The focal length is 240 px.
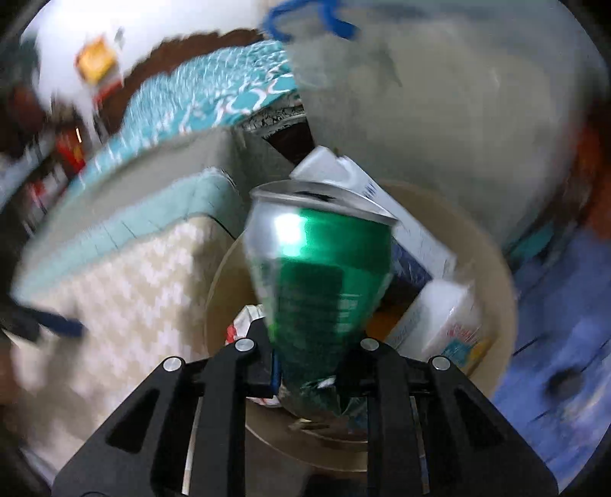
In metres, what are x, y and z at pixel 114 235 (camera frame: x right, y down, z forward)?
(-0.242, -0.013, 0.225)

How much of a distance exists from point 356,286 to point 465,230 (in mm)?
144

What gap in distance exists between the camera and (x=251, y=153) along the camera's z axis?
1.295ft

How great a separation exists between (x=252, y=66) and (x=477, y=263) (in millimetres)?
1533

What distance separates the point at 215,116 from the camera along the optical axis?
0.42 metres

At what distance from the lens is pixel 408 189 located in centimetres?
18.2

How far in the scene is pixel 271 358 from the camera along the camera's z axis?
0.07 m

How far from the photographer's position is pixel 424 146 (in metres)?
0.16

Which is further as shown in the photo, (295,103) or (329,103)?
(295,103)

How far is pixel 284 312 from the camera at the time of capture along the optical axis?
0.06 metres

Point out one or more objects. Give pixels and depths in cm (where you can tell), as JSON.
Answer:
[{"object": "white carton", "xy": [382, 202]}, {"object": "tan bin", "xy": [479, 255], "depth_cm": 14.0}, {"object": "green can", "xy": [320, 267], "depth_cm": 5.8}]

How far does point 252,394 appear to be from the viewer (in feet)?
0.21

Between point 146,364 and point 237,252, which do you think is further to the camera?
point 237,252

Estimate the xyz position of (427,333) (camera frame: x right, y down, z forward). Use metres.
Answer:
(0.053, 0.038, 0.088)

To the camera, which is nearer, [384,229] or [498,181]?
[384,229]

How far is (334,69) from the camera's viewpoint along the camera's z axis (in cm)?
19.9

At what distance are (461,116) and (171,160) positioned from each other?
39.3 cm

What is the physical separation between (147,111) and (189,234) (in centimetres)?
186.1
